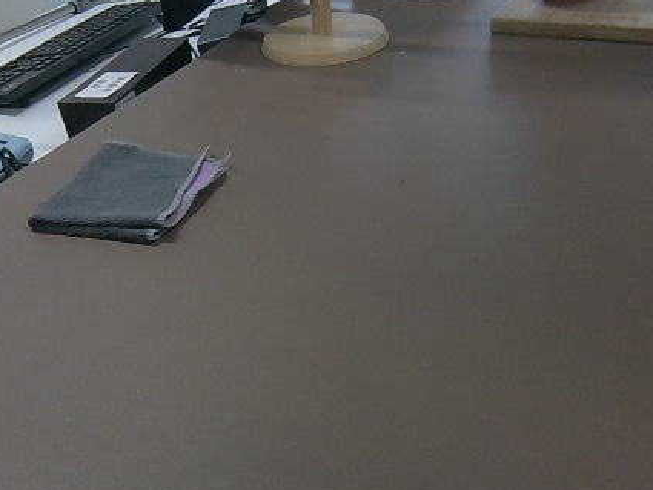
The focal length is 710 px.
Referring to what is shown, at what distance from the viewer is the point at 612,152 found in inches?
22.59

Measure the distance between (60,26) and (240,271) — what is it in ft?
3.11

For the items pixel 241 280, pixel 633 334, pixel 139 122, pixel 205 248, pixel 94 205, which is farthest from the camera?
pixel 139 122

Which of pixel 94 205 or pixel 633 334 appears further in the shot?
pixel 94 205

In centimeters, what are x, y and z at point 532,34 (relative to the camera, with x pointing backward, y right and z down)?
(-79.9, 22.6, -23.1)

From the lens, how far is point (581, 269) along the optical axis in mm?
456

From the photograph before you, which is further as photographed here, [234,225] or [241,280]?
[234,225]

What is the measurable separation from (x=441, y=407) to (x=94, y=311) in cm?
23.5

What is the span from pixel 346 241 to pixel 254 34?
18.51 inches

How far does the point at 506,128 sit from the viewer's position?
62.5 cm

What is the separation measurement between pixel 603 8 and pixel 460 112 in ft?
0.89

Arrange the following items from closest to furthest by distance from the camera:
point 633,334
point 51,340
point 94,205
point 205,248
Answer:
point 633,334
point 51,340
point 205,248
point 94,205

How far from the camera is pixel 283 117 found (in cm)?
68.3

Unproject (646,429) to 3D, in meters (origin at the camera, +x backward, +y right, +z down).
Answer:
(-0.348, 0.155, 0.090)

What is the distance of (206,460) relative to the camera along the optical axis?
35.5 centimetres

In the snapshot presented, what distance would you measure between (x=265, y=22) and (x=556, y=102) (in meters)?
0.41

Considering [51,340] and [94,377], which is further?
[51,340]

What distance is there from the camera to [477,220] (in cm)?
51.3

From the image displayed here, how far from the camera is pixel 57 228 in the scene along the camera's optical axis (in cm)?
54.2

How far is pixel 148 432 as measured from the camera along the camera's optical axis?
373 millimetres

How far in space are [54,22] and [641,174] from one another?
1.08 m

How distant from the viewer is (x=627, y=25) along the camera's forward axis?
0.76 m

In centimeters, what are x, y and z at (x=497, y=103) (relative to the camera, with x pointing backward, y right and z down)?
(-66.7, 15.7, -13.0)
